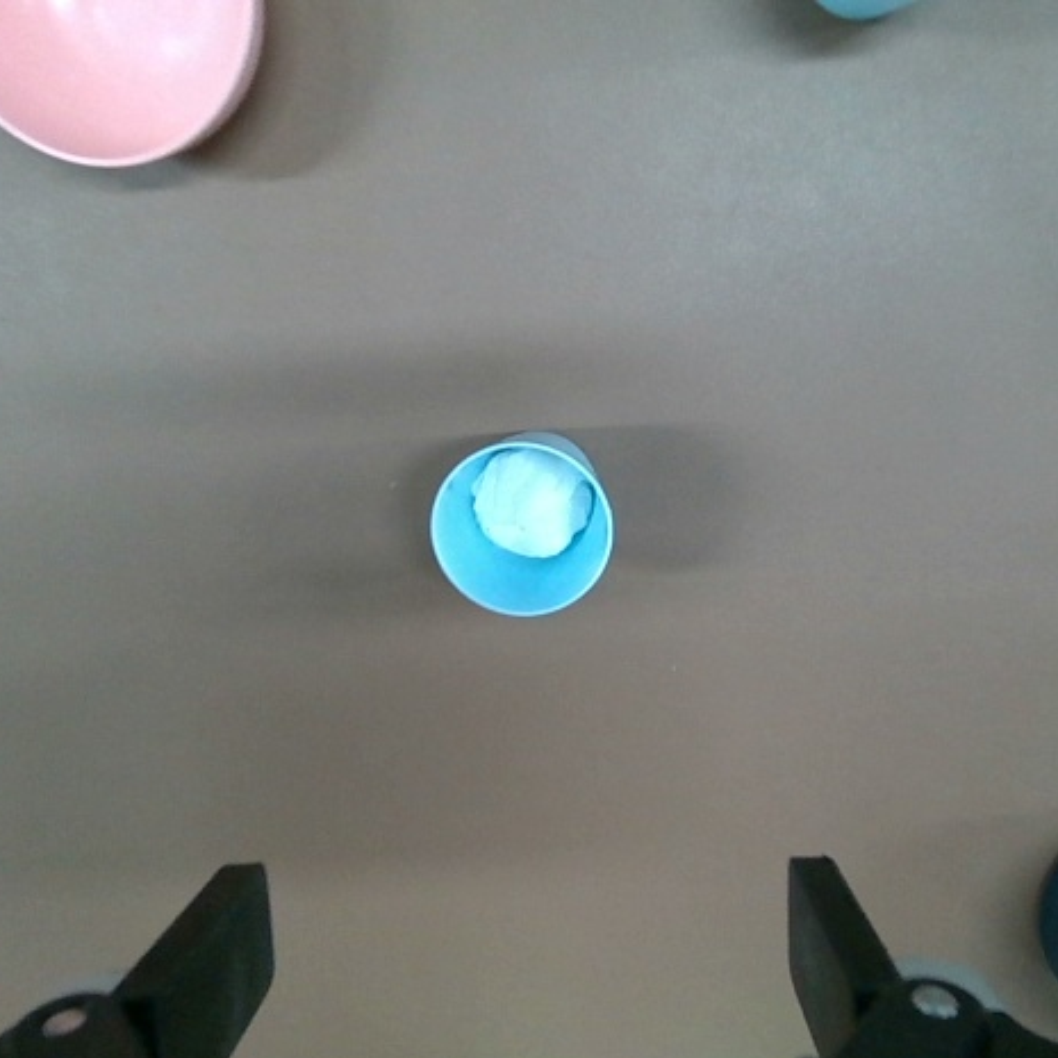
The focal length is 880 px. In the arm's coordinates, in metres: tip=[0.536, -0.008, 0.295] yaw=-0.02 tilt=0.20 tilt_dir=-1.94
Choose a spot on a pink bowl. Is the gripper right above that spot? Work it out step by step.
Pink bowl: pixel (96, 80)
Going straight down, the gripper lands at: (598, 517)
Error right in the image ~ -0.221 m
Error up in the image ~ 0.190 m
Image right, in the arm's axes = (cos(yaw), sin(yaw)) = (cos(-0.02), sin(-0.02)) = (1.000, -0.020)
Image up, in the arm's axes = (-sin(yaw), cos(yaw)) = (0.020, 1.000)
Move = error right * image right + error up * image up = -0.221 * (1.000, -0.020) + 0.190 * (0.020, 1.000) = (-0.217, 0.194) m
New position = tip + move = (0.536, -0.008) + (-0.217, 0.194) = (0.319, 0.186) m
Distance to move = sqrt((-0.217)**2 + 0.194**2) = 0.291 m
Lined up (within 0.02 m)? 0.291 >= 0.02, so no
